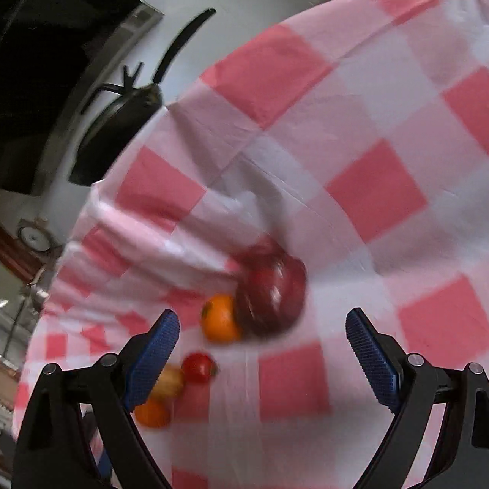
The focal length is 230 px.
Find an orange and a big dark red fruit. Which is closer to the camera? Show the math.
Orange: at (220, 317), depth: about 18.4 cm
Big dark red fruit: at (271, 288), depth: about 15.6 cm
Depths: 15.6 < 18.4
Closer to the camera: big dark red fruit
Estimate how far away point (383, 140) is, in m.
0.12
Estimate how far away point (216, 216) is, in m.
0.17
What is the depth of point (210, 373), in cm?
18.1
